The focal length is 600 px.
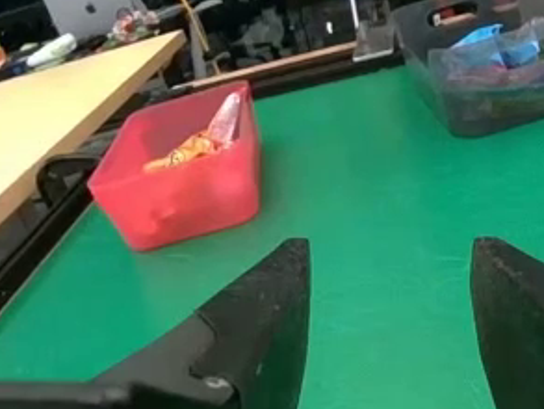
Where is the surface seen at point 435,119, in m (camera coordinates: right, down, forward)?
(0.152, -0.079, 0.546)

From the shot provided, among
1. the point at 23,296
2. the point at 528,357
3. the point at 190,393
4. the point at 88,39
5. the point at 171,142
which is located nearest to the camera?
the point at 190,393

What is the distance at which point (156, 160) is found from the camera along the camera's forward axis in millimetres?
616

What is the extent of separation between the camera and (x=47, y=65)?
2.024m

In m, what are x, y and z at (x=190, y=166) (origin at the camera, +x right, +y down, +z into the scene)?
(-0.060, -0.029, 0.454)

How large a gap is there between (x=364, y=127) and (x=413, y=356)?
1.021 ft

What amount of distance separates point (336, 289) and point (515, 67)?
0.773 feet

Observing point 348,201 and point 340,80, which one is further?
point 340,80

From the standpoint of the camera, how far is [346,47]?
78.9cm

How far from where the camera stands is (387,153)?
51.4cm

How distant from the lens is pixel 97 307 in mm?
447

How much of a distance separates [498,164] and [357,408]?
23.6 cm

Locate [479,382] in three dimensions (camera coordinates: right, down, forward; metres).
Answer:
(0.097, 0.083, 0.279)

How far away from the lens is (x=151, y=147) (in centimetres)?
61.8

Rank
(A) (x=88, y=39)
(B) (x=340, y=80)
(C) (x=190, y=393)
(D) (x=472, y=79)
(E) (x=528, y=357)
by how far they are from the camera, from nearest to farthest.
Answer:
(C) (x=190, y=393) → (E) (x=528, y=357) → (D) (x=472, y=79) → (B) (x=340, y=80) → (A) (x=88, y=39)

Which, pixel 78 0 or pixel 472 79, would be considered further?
pixel 78 0

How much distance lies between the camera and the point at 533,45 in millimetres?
448

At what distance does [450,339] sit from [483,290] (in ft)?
0.743

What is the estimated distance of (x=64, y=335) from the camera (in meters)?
0.429

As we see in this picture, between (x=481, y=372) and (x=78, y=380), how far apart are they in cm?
23.8

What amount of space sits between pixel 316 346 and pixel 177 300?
12.3cm

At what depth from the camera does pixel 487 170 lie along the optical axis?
0.438 metres

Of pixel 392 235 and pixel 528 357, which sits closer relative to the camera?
pixel 528 357
